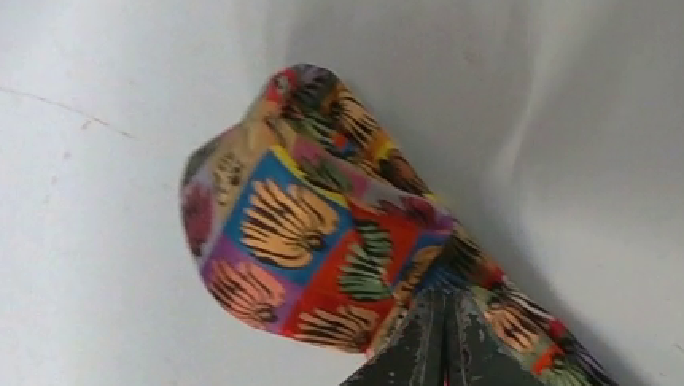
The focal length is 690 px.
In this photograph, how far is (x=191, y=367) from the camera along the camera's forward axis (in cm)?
25.2

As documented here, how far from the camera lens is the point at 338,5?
18.7 centimetres

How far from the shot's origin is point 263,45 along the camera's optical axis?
20.7 cm

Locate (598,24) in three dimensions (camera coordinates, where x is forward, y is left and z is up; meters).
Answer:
(0.142, -0.055, 0.036)

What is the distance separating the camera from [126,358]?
27.8 cm

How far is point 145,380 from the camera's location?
0.272 m

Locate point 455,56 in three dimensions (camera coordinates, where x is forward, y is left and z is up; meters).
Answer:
(0.166, -0.028, 0.033)

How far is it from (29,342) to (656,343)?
0.278 metres

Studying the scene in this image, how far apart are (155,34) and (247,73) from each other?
1.74 inches

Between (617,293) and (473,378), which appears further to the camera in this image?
(617,293)

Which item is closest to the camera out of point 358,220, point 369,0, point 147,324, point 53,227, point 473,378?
point 473,378

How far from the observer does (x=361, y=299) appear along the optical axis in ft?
0.471

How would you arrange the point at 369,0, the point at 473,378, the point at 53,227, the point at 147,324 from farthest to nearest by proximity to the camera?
the point at 53,227, the point at 147,324, the point at 369,0, the point at 473,378

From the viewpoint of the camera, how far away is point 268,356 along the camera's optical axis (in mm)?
224

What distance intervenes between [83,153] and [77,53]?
3.7 cm

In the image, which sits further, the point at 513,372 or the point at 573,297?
the point at 573,297

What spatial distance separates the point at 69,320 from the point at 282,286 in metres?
0.188

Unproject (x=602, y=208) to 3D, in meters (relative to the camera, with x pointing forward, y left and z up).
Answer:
(0.146, -0.058, -0.003)

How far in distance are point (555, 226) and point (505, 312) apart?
0.024 m

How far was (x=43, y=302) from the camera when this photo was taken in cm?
31.1

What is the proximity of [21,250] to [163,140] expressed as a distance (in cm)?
11.4

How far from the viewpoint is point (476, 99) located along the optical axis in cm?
16.3

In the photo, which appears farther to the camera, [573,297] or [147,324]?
[147,324]
